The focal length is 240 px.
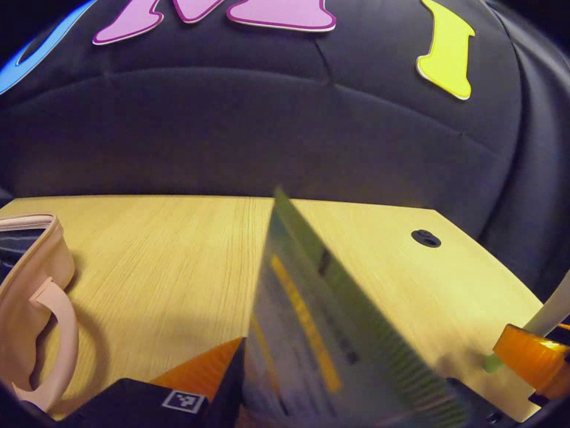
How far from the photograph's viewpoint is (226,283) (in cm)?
22.2

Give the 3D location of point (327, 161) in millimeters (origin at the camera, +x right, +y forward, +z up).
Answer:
(69, 381, 101)

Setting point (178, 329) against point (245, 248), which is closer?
point (178, 329)

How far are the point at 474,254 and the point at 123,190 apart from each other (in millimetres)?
669

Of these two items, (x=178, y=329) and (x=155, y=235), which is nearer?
(x=178, y=329)

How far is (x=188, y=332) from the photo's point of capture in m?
0.159

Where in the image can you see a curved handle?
(68, 339)

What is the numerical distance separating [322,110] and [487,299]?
0.391 m

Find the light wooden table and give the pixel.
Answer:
(152, 258)

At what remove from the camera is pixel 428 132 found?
1.176 feet

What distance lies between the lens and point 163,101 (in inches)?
11.06

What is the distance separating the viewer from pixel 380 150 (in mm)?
374

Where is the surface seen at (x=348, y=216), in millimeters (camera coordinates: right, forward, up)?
(108, 393, -4)

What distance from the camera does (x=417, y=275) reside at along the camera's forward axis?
26.4 cm

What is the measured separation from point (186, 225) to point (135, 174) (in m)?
0.167

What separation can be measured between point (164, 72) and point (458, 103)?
20.16 inches

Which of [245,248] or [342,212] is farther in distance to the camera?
[342,212]

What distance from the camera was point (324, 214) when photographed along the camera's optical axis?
38.7cm

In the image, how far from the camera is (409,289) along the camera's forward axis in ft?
0.781
